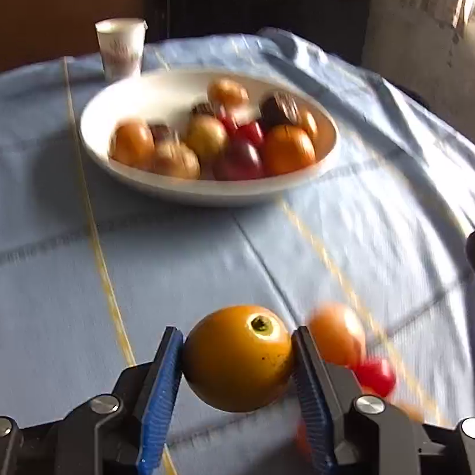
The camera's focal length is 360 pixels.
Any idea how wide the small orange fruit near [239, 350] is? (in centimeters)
3.5 centimeters.
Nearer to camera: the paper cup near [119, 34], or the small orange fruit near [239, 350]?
The small orange fruit.
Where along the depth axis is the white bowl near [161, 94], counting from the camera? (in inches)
15.7 inches.
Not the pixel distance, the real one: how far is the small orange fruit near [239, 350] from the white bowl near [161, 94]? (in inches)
14.9 inches.
